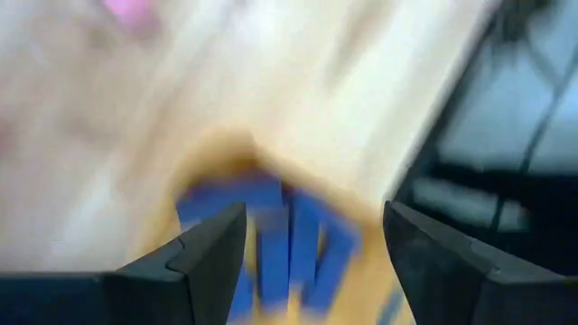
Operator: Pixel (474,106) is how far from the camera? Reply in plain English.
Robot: The depth of pixel (474,106) is 323 mm.
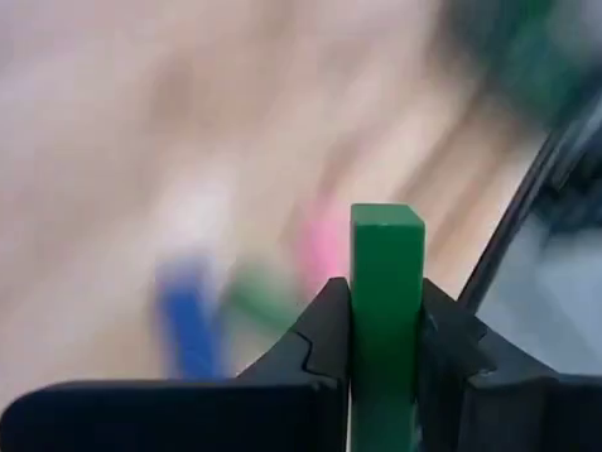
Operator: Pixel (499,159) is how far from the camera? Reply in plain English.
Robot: The depth of pixel (499,159) is 392 mm.
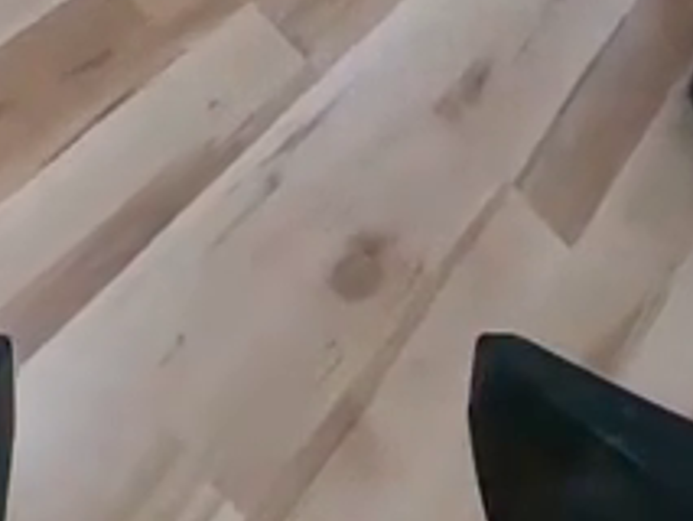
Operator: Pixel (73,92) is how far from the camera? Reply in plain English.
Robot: The depth of pixel (73,92) is 371 mm.
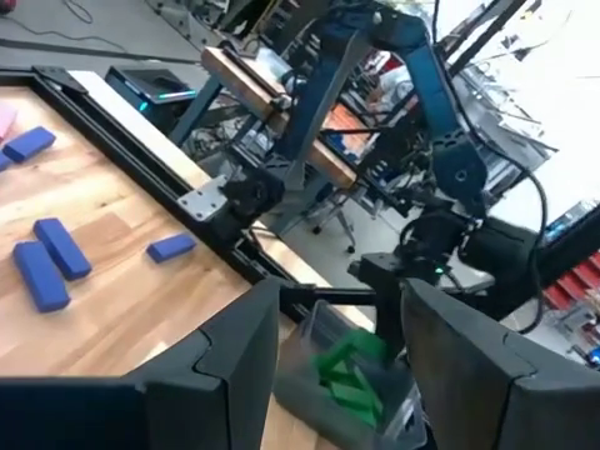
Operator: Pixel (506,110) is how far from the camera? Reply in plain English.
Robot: The depth of pixel (506,110) is 4223 mm.
